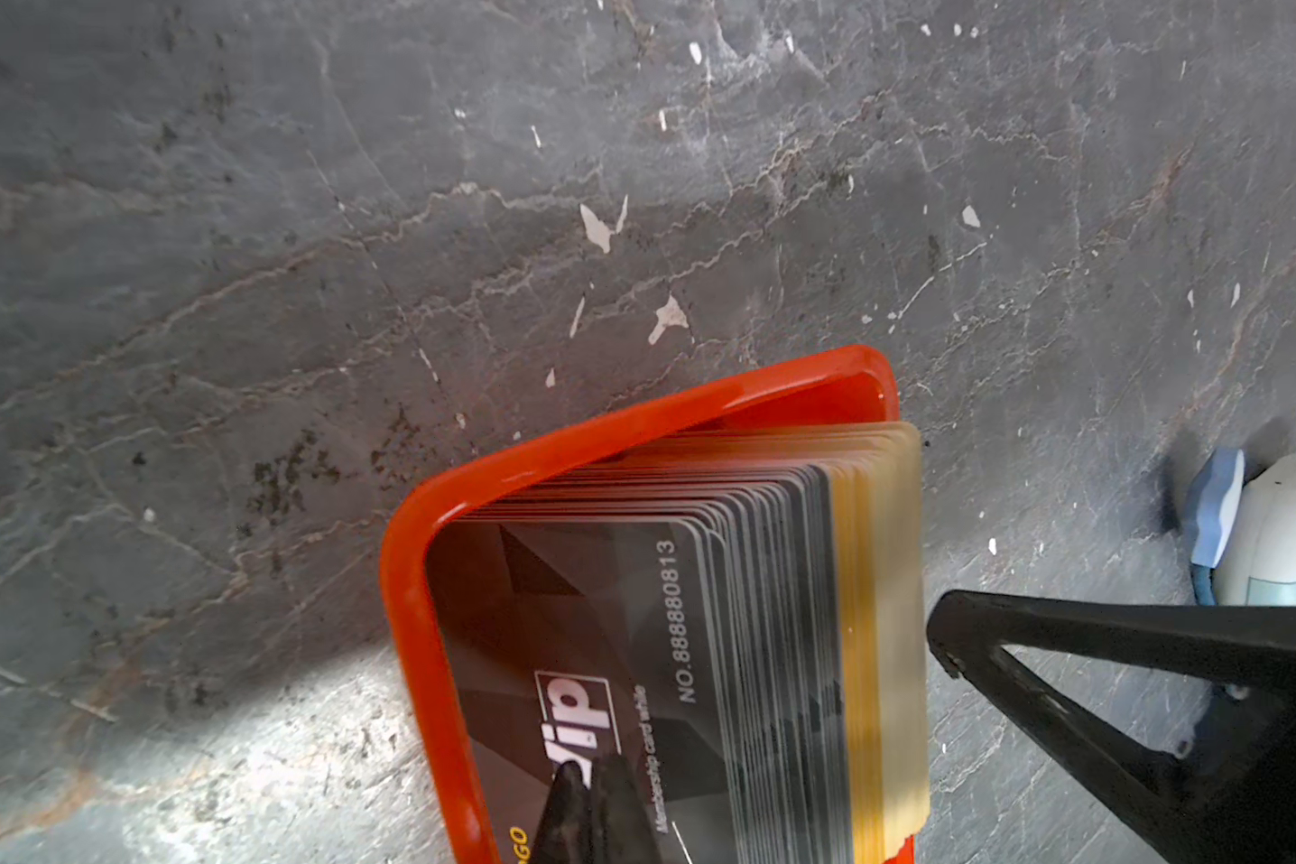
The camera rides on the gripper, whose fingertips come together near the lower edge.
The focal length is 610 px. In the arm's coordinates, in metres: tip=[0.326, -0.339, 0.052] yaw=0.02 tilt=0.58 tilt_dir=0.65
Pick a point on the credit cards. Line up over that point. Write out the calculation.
Credit cards: at (716, 692)
Where the gripper would land: (536, 730)
Offset right in the image ≈ 0.020 m
Offset up in the image ≈ 0.015 m
Image right, in the arm's axes = (cos(yaw), sin(yaw)) = (cos(0.02), sin(0.02)) = (1.000, 0.020)
Image up, in the arm's axes = (-sin(yaw), cos(yaw)) = (-0.020, 1.000)
Move = offset right × image right + offset up × image up = 0.020 × (1.000, 0.020) + 0.015 × (-0.020, 1.000) = (0.020, 0.015) m
New position = tip + move = (0.326, -0.339) + (0.020, 0.015) = (0.346, -0.324) m
Distance to move = √(0.020² + 0.015²) = 0.025 m
Lined up before the move (within 0.02 m)? 0.025 ≥ 0.02, so no
